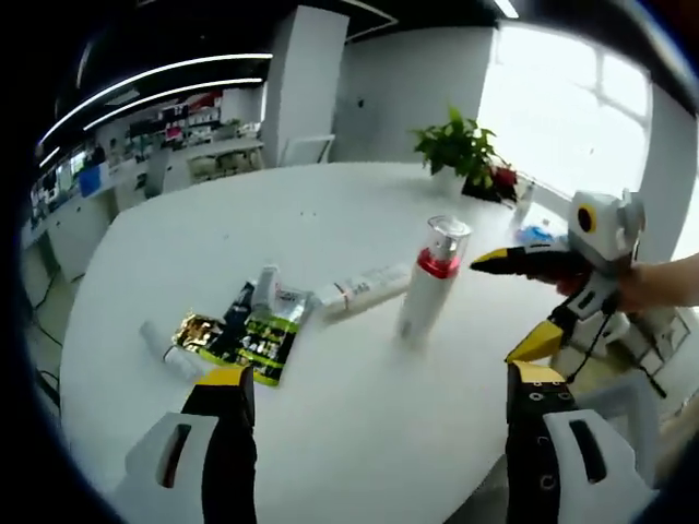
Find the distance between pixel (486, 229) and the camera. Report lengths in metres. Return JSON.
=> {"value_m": 0.669}
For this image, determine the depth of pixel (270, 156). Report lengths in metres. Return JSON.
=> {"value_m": 2.301}
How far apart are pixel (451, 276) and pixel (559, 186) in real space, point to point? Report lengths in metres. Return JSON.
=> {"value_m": 2.166}
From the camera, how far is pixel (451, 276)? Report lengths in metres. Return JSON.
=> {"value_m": 0.220}
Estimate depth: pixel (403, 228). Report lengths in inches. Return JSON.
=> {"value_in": 22.3}
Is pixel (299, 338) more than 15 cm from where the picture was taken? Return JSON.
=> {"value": true}
